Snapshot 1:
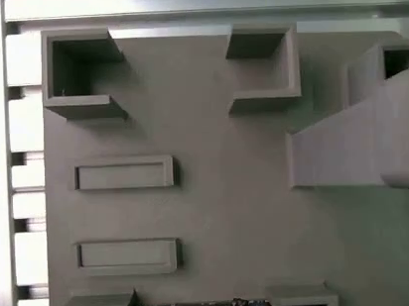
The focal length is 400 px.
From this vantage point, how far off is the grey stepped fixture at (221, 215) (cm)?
22.6
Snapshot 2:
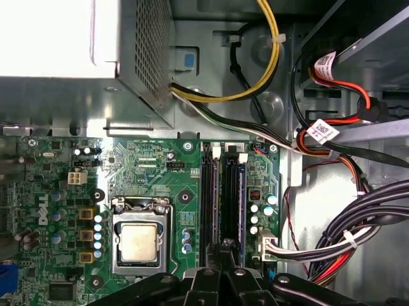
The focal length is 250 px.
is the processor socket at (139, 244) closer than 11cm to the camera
No.
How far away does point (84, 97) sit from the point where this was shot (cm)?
10.2
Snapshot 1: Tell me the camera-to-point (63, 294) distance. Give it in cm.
22.0
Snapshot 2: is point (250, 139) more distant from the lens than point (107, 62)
Yes.
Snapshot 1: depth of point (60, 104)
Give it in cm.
19.0
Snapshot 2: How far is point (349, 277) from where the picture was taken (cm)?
23.5
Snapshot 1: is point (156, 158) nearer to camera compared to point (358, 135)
No.
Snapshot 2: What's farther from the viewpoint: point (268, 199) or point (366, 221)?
point (268, 199)
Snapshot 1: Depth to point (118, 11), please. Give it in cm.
24.1
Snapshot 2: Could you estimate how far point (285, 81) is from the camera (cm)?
22.9
